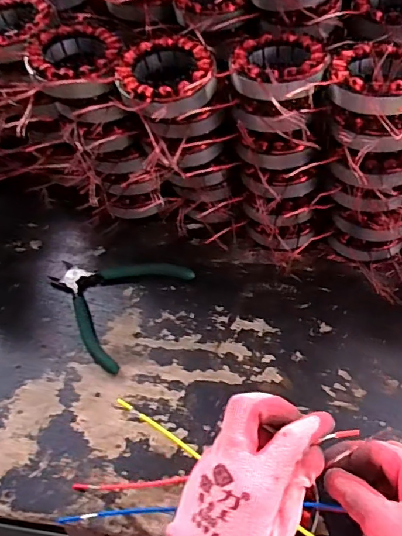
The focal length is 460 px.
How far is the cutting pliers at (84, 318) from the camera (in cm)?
48.1
